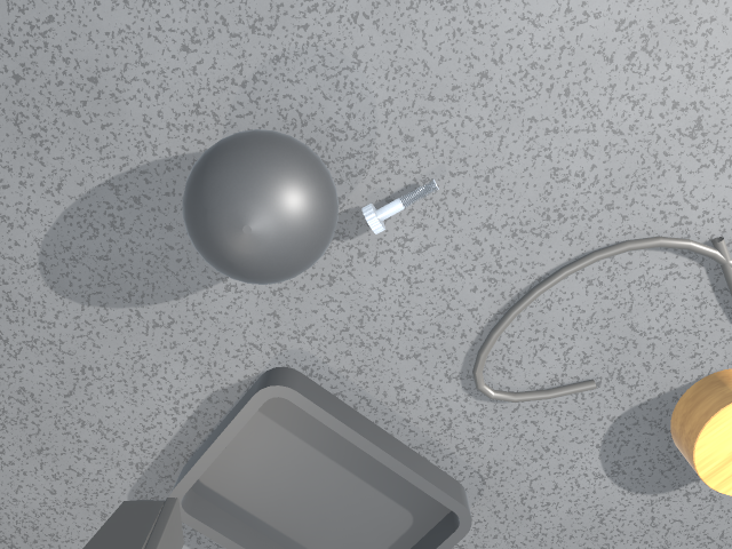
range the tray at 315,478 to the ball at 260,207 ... 18.6 cm
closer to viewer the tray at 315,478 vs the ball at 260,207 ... the ball
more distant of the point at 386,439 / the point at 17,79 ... the point at 386,439
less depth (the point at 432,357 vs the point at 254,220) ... the point at 254,220
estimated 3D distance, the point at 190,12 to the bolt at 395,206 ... 12.5 cm
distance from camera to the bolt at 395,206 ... 28.7 cm
